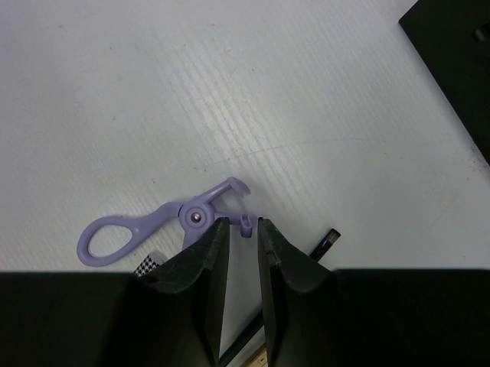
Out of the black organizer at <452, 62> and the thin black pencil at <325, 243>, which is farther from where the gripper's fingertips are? the black organizer
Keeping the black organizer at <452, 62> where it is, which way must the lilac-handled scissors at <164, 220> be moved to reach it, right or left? right
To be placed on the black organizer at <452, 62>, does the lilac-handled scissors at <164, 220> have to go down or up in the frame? up
